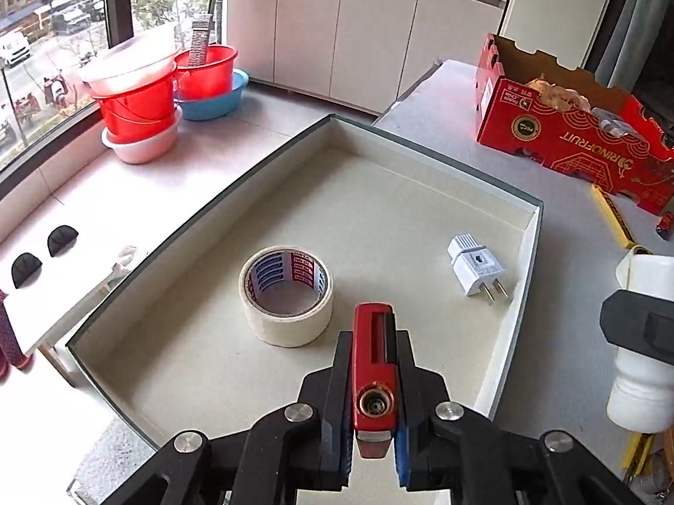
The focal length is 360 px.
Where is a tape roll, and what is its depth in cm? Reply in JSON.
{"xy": [274, 266], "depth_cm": 20.9}
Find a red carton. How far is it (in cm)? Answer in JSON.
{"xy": [644, 168], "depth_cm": 34.0}
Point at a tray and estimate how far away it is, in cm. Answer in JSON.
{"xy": [378, 205], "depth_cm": 28.7}
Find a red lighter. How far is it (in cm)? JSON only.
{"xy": [374, 371], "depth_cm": 8.1}
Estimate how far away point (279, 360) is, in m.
0.190
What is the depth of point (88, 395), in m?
0.572
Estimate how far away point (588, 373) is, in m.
0.215
